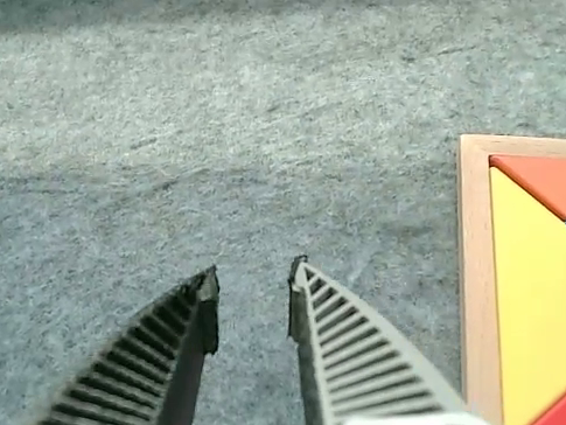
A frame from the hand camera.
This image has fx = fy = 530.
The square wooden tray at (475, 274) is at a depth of 7.3 in.
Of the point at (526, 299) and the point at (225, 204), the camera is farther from the point at (225, 204).
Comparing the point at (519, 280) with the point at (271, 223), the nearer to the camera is the point at (519, 280).
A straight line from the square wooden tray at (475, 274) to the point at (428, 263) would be 0.7 in long.
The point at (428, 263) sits 7.7 in from the camera.
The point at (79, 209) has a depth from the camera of 8.7 in.
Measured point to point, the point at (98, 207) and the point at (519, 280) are 6.4 in apart.
